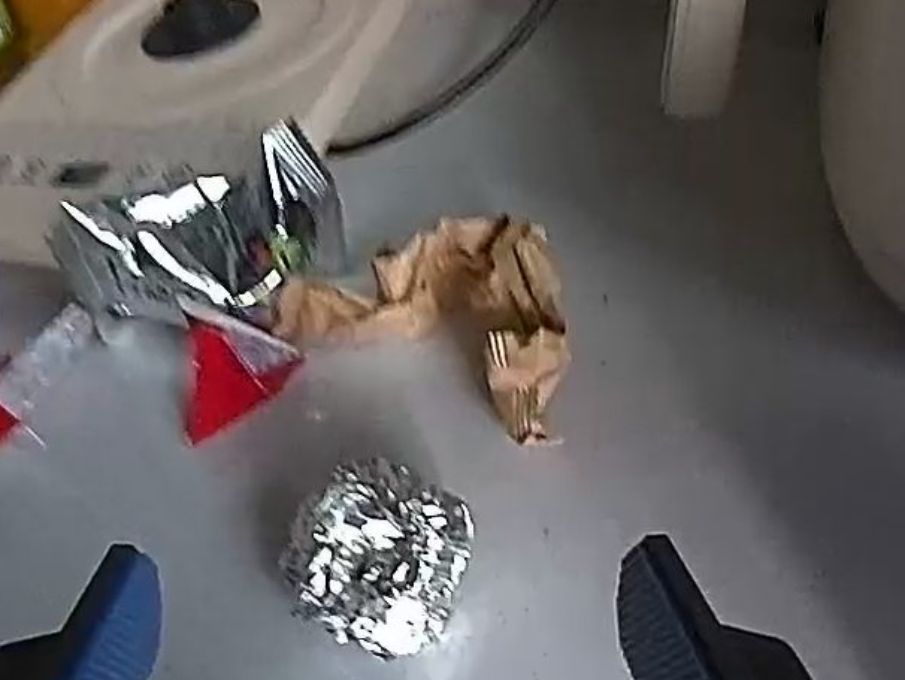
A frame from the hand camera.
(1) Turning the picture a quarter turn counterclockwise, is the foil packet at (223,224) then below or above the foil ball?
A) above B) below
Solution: B) below
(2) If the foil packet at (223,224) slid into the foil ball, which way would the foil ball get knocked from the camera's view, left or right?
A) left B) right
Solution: B) right
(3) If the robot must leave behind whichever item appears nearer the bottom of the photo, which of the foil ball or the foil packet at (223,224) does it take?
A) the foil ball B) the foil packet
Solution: B) the foil packet
